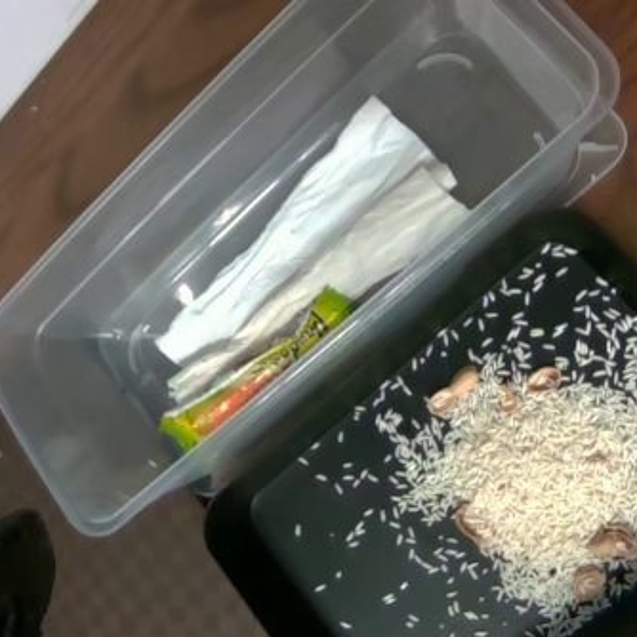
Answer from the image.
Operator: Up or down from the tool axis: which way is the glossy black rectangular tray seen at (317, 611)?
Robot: down
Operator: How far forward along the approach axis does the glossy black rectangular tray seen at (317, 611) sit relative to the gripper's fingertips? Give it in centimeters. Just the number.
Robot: 19
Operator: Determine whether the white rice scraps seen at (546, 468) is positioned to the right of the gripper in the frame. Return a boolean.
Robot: true
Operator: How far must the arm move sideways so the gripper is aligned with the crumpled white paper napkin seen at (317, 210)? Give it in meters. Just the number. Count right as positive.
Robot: -0.02
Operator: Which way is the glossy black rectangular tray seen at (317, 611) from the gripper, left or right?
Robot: left
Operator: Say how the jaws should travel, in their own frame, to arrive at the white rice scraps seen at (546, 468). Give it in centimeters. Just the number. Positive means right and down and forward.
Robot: (10, 13, 20)
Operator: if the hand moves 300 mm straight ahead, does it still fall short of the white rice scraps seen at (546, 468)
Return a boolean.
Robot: false
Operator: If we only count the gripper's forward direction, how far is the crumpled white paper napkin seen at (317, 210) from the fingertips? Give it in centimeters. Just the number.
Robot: 29
